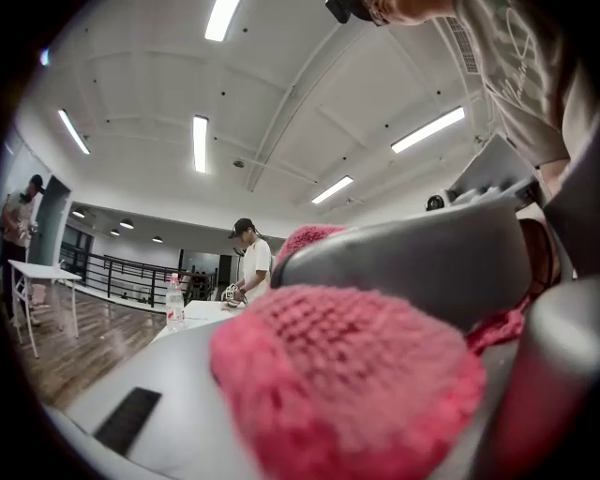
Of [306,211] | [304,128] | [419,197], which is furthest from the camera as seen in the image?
[306,211]

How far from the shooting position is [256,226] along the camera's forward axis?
3.585 metres

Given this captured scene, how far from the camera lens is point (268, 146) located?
2468 mm

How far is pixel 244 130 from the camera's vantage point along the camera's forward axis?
6.989ft

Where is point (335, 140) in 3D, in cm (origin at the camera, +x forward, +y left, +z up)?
(234.6, -43.8, 175.7)

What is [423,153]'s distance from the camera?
211.1cm

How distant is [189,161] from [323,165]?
3184 millimetres

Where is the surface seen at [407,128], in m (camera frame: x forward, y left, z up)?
(1.714, -1.563, 1.716)

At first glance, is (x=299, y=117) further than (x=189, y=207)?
No

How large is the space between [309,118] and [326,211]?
292.7 cm

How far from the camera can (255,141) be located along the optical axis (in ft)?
7.802

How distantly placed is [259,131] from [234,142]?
57.2cm

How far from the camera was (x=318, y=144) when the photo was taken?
2458 mm

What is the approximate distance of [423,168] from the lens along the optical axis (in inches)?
91.52

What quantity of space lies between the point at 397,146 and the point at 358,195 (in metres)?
1.853

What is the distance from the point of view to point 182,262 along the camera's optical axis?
497.4 centimetres

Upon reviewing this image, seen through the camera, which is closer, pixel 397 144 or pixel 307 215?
pixel 397 144

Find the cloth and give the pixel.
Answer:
(347, 375)
